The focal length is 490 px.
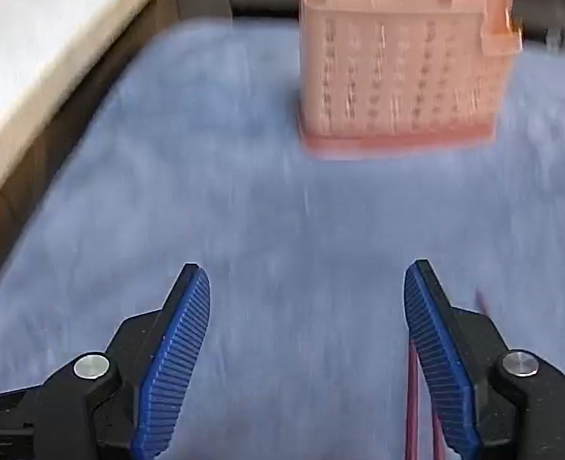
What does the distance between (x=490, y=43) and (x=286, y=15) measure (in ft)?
1.657

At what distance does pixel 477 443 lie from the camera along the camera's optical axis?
0.220ft

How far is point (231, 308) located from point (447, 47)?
25.1 centimetres

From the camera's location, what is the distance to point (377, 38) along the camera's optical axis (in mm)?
330

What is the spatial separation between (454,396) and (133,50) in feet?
2.056

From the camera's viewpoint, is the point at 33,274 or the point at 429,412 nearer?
the point at 429,412

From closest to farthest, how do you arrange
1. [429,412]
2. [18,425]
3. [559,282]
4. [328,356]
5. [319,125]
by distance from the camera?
[18,425]
[429,412]
[328,356]
[559,282]
[319,125]

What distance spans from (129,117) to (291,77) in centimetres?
17.6

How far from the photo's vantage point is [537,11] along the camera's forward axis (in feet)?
2.226

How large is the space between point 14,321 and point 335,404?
228 mm

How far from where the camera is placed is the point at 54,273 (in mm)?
340

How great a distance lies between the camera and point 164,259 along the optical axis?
13.78 inches

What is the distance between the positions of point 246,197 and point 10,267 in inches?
7.93

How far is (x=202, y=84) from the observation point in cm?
49.1

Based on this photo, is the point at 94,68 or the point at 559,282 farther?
the point at 94,68

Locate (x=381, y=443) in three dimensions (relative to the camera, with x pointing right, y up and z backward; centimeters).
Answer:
(5.6, -12.8, -26.5)

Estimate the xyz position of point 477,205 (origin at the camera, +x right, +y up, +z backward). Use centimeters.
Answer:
(16.0, 1.6, -37.7)

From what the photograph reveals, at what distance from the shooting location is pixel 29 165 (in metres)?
0.434

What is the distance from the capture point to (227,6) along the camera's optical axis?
762 millimetres

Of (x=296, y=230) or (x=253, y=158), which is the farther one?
(x=253, y=158)

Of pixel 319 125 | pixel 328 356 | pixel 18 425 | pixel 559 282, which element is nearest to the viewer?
pixel 18 425

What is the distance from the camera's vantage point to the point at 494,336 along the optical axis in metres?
0.088

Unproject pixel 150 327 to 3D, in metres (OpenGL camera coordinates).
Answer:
(-0.027, -0.020, -0.095)
